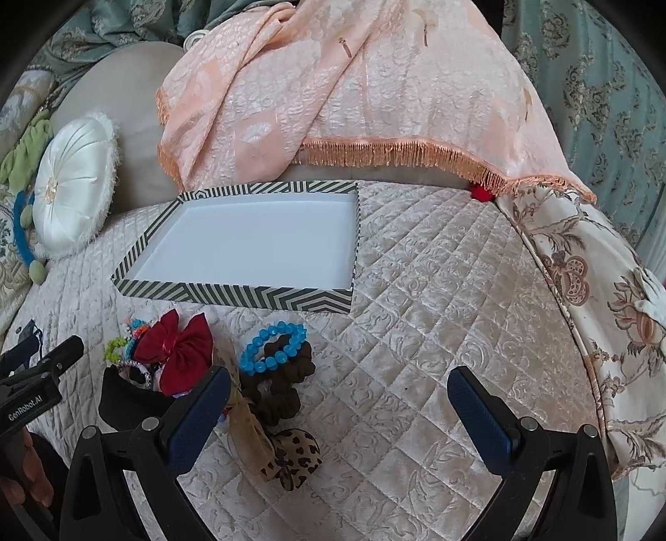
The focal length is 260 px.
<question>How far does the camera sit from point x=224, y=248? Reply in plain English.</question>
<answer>Roughly 338 mm.</answer>
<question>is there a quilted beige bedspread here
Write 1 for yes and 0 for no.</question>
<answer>1</answer>
